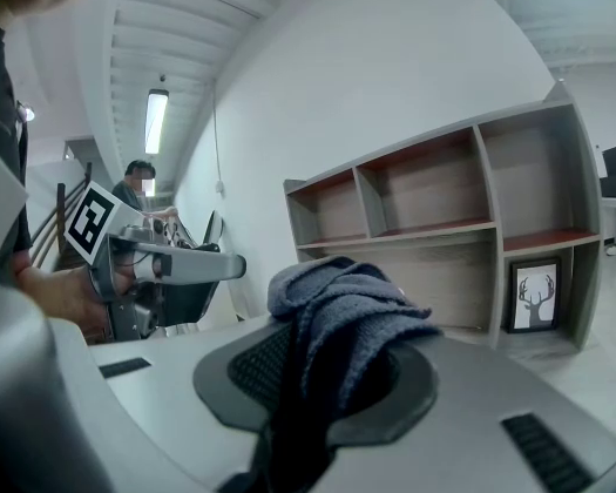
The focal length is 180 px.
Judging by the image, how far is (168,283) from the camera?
0.439 ft

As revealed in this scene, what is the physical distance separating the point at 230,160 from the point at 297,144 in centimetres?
79.3

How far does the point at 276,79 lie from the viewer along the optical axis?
0.76m

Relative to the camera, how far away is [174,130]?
2.00 m

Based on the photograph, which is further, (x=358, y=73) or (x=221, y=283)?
(x=221, y=283)

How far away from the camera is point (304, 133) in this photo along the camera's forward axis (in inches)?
27.94

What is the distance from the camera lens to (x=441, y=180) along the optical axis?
0.40m

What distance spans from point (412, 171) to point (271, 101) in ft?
2.90

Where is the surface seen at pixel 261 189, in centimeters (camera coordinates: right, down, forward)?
(-28.8, -34.0, 102.7)

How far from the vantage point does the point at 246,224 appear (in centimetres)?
123.3

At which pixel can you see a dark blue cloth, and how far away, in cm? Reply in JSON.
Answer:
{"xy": [342, 319], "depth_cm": 7.9}

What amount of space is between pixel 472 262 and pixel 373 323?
533 mm

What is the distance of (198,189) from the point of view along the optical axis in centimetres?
203.8

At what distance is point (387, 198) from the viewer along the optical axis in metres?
0.53

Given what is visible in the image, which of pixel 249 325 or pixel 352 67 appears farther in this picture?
pixel 352 67

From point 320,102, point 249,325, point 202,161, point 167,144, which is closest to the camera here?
point 249,325

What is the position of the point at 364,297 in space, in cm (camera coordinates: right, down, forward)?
(2.9, 2.7, 8.8)

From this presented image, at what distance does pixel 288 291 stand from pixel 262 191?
1.02 m
